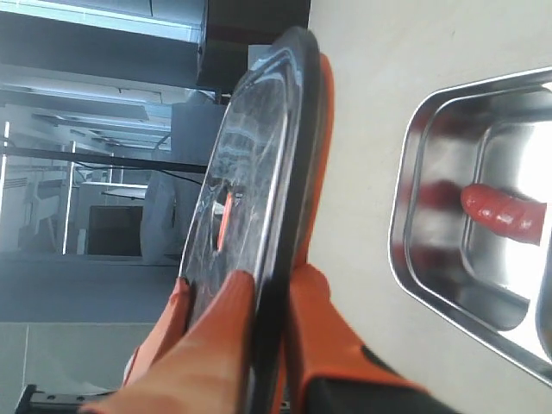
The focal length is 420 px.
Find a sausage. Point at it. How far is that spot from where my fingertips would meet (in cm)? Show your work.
Where the fingertips would meet: pixel (272, 301), depth ≈ 12.0 cm
Sausage: pixel (512, 217), depth ≈ 27.4 cm
Forward = object depth - fingertip depth = 27.4 - 12.0 = 15.4 cm
Right of the fingertips ≈ 15.3 cm
Down from the fingertips ≈ -1.3 cm
Straight-line distance = √(forward² + right² + down²) = √(15.4² + 15.3² + (-1.3)²) = 21.7 cm
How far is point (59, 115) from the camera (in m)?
4.491
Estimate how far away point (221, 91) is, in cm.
217.2
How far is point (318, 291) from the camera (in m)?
0.102
